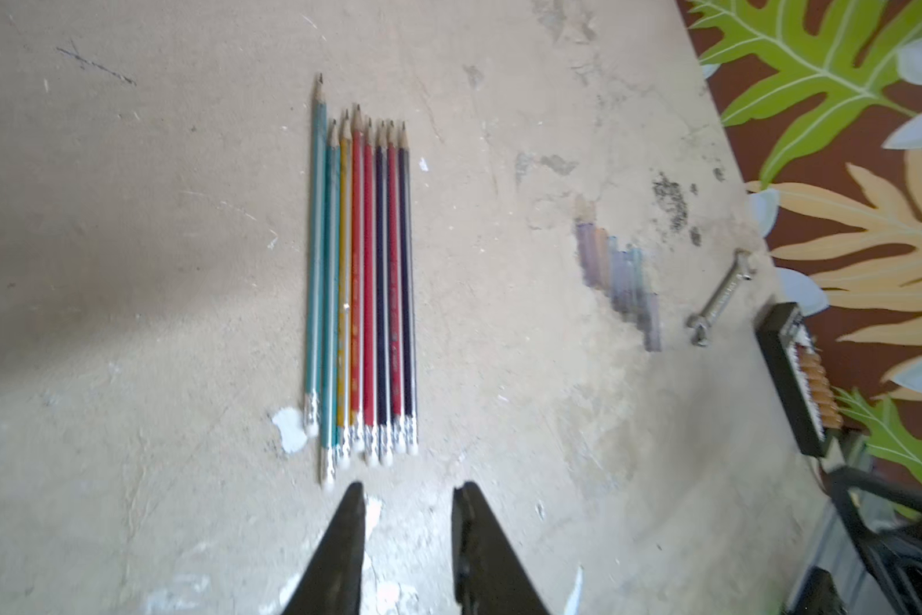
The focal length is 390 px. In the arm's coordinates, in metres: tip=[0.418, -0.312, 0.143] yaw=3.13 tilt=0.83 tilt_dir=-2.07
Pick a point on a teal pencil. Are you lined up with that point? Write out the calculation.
Teal pencil: at (316, 296)
Going straight down, the gripper lands at: (305, 444)
Offset right in the picture ≈ -0.001 m
Offset up in the picture ≈ 0.070 m
Picture right, in the arm's axes = (cos(yaw), sin(yaw)) = (cos(3.13), sin(3.13)) = (-1.000, 0.012)
Picture up, in the arm's axes = (-sin(yaw), cos(yaw)) = (-0.012, -1.000)
Move = offset right × picture right + offset up × picture up = -0.001 × (-1.000, 0.012) + 0.070 × (-0.012, -1.000) = (0.000, -0.070) m
Goal = tip + move = (0.418, -0.312) + (0.000, -0.070) = (0.418, -0.382) m
Distance to move = √(0.000² + (-0.070)²) = 0.070 m
Lined up (within 0.02 m)? 0.070 ≥ 0.02, so no
